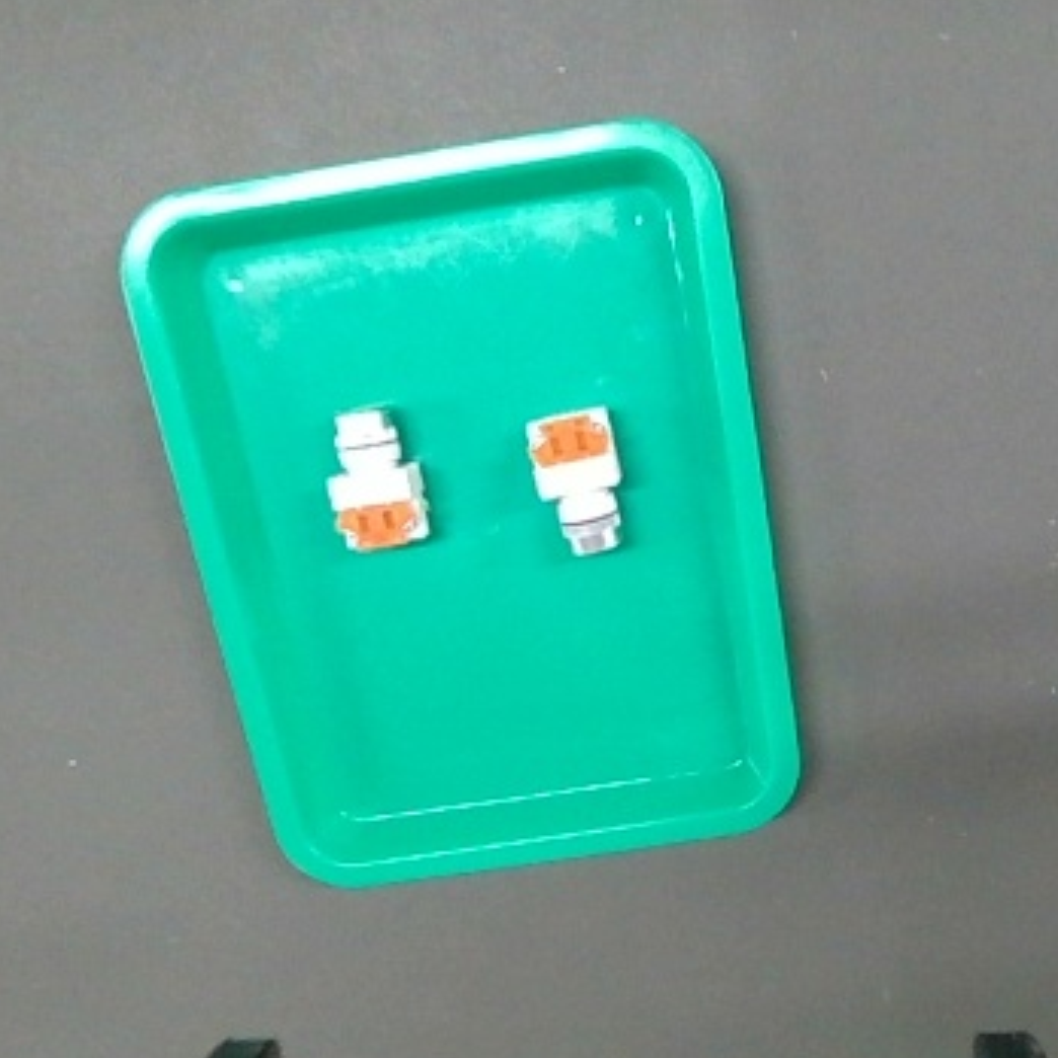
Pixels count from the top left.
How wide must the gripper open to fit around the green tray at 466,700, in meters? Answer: 0.263
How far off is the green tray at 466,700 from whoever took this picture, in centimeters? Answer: 59.5
